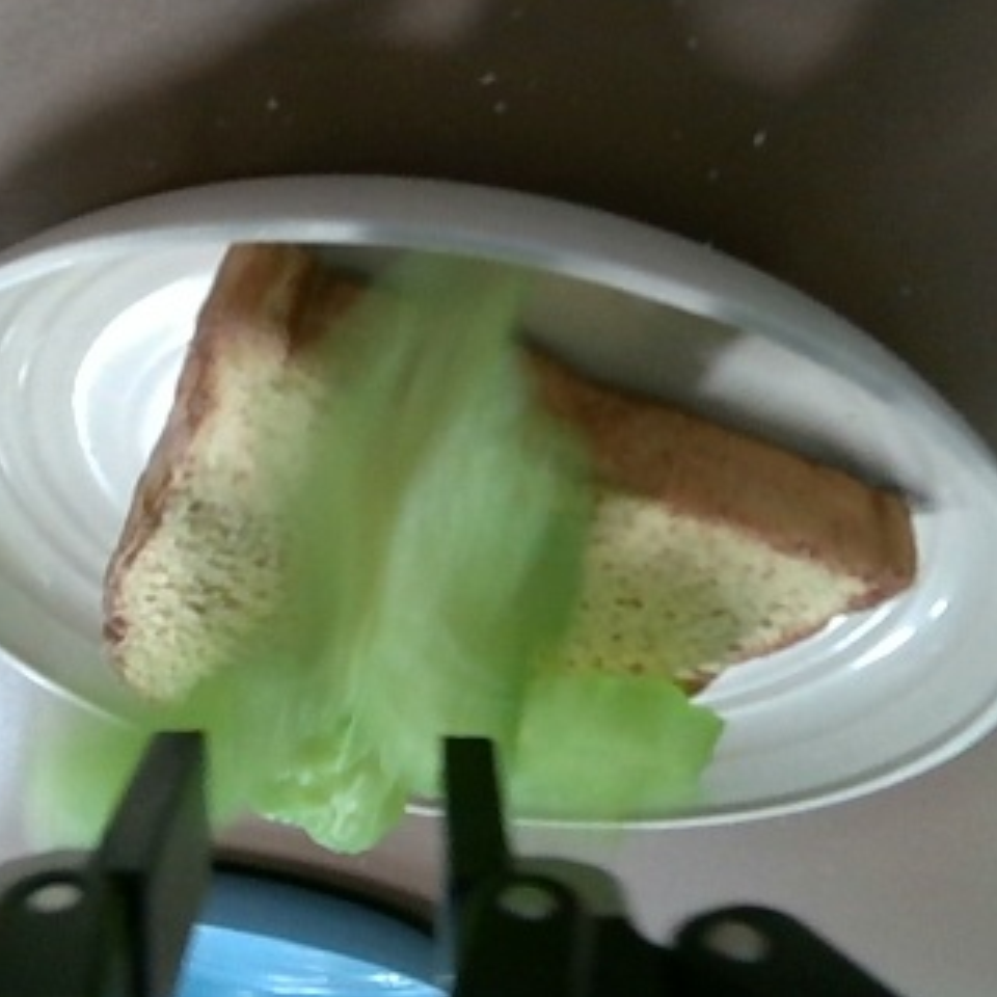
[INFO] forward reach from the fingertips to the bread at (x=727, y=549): 2 centimeters
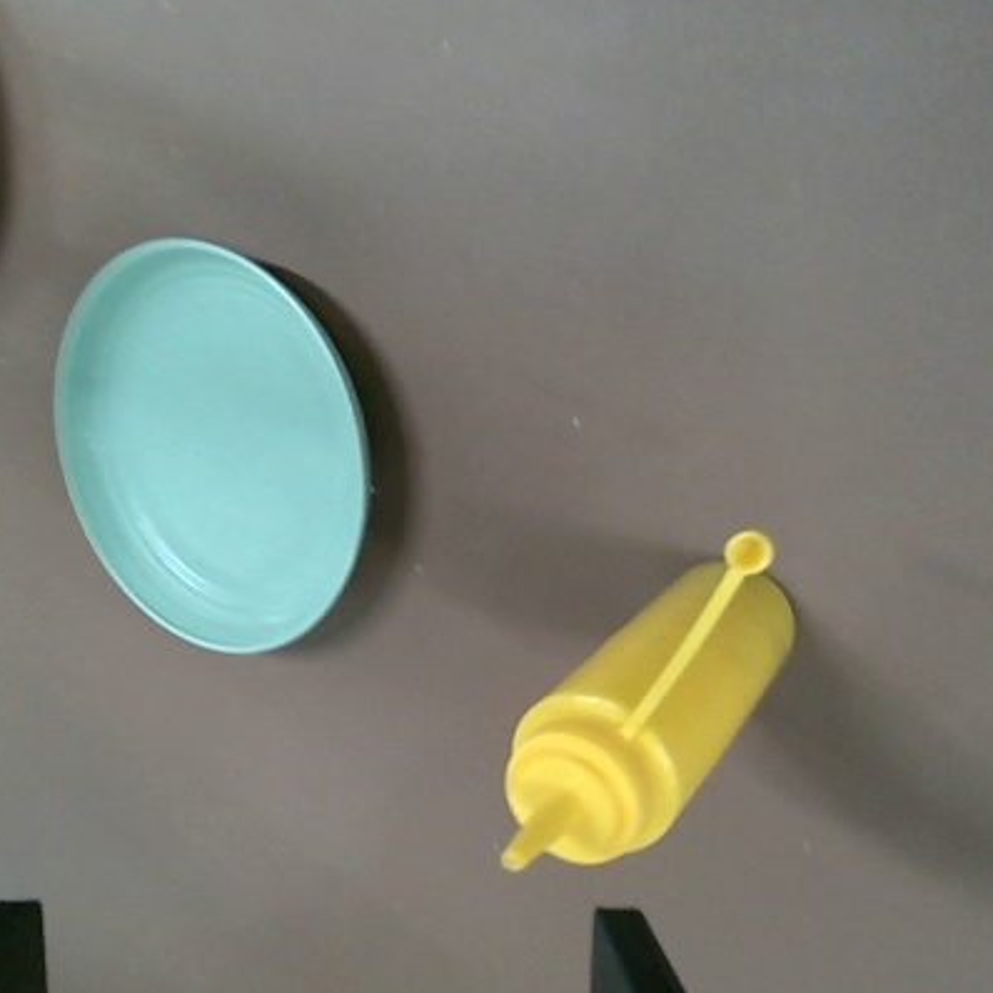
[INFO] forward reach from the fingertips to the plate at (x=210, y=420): 33 centimeters
